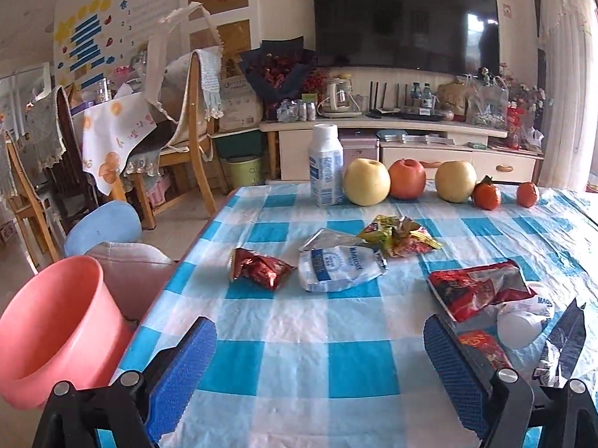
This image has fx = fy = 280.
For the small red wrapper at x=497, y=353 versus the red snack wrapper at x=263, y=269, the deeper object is the red snack wrapper.
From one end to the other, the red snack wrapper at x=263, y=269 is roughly 6.5 cm.
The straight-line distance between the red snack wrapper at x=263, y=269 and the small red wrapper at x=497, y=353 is 23.9 cm.
